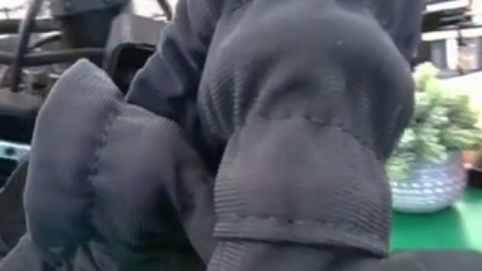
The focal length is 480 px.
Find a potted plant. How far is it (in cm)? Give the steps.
Position in the image: (444, 133)
Opposite edges: (423, 211), (457, 93)
Apparent size = sqrt((457 - 423)^2 + (211 - 93)^2) = 123 px
Actual size: about 12.0 cm
Depth = focal length * actual size / apparent size = 480 * 12.0 / 123 = 46.8 cm
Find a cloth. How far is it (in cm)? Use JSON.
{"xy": [253, 121], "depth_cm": 7.8}
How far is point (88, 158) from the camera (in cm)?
10.3
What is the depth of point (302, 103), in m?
0.07
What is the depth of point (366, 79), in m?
0.07
